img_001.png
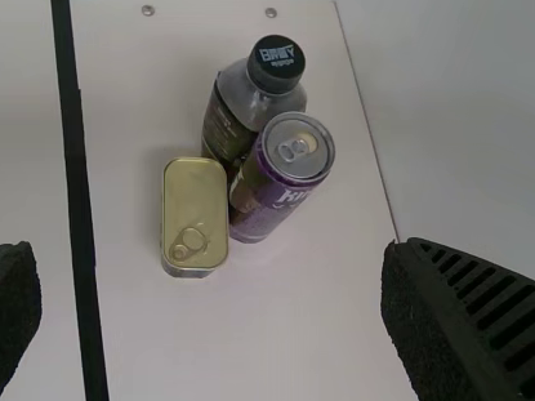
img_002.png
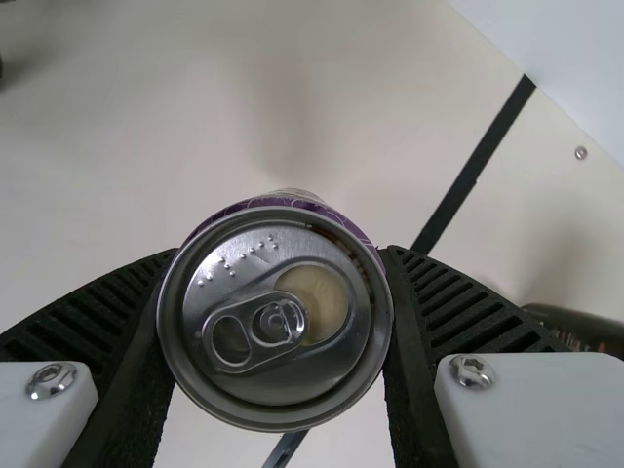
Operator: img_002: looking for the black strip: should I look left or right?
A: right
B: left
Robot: A
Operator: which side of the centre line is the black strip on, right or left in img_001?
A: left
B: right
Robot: A
